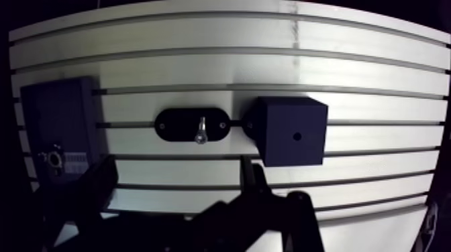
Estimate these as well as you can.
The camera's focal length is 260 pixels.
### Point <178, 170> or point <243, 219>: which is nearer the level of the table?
point <178, 170>

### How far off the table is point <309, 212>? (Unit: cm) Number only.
25.5

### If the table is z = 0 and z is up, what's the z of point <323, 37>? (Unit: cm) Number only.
0.0

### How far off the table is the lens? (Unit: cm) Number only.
34.7

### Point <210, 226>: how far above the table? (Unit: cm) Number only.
26.6

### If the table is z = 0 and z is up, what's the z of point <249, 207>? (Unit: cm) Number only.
25.0

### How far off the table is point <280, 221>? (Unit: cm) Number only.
24.6

